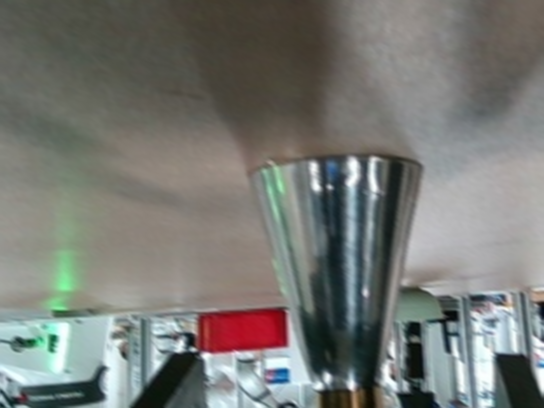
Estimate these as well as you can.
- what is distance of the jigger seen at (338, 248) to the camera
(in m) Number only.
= 0.141
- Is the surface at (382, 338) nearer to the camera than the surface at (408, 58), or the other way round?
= surface at (408, 58)
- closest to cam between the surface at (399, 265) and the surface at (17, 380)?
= surface at (399, 265)
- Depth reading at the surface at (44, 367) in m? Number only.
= 1.165
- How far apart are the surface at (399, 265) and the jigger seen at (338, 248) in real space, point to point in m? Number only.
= 0.017
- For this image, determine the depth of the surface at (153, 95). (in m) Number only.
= 0.100
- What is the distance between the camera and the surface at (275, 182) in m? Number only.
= 0.144
